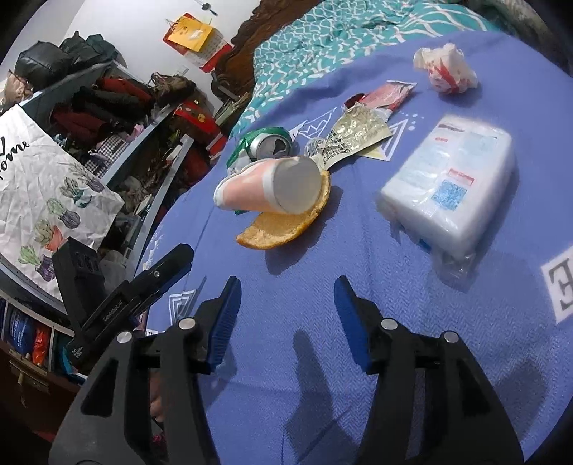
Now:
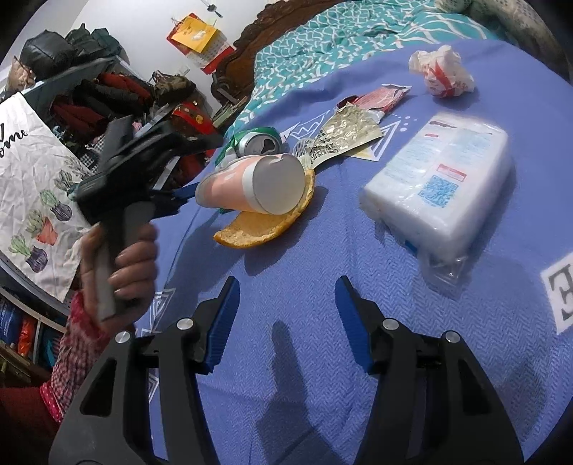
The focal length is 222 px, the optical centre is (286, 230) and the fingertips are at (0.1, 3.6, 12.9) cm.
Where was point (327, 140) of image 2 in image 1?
[339, 141]
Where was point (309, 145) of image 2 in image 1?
[321, 145]
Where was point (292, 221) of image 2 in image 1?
[311, 222]
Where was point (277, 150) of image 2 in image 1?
[288, 150]
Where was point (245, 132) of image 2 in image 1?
[254, 133]
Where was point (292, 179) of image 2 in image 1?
[309, 180]
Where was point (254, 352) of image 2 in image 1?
[280, 347]
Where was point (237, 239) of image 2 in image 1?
[258, 241]
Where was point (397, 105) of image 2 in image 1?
[403, 102]
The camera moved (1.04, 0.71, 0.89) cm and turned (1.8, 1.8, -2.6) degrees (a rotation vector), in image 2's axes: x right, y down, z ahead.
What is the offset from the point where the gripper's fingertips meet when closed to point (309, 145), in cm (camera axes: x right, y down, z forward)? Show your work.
Same point in image 1: (321, 145)
Lens distortion: small
Corrected for the turn = (321, 145) rotated by (-1.8, -1.8, 2.6) degrees = (317, 155)
Shift in y = 155 - 145 = 10 px
Pixels from centre = 155 - 230 = -75 px
Depth = (focal length × move down - pixels from centre × move ahead) / shift = (222 × 0.71 - (-75) × 0.89) / 10 = (157.62 - (-66.75)) / 10 = 224.37 / 10 = 22.4 cm
Right of the camera ≈ 2.5 cm
Down from the camera ≈ -9.2 cm
Offset = (right, down, depth) - fingertips = (2.5, -9.2, 22.4) - (0.1, 3.6, 12.9) = (2.4, -12.8, 9.5) cm
Between the fingers? no
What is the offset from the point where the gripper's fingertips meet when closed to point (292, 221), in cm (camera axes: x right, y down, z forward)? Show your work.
Same point in image 1: (311, 222)
Lens distortion: small
Corrected for the turn = (311, 222) rotated by (-1.8, -1.8, 2.6) degrees = (304, 230)
Shift in x = 304 - 292 = 12 px
Pixels from centre = 304 - 286 = 18 px
Depth = (focal length × move right - pixels from centre × move ahead) / shift = (222 × 1.04 - 18 × 0.89) / 12 = (230.88 - 16.02) / 12 = 214.86 / 12 = 17.9 cm
Right of the camera = (x - centre x) × depth / focal length = (292 - 286) × 17.9 / 222 = 0.5 cm
Down from the camera = (y - centre y) × depth / focal length = (221 - 230) × 17.9 / 222 = -0.7 cm
Offset = (right, down, depth) - fingertips = (0.5, -0.7, 17.9) - (0.1, 3.6, 12.9) = (0.4, -4.3, 5.0) cm
Between the fingers? no
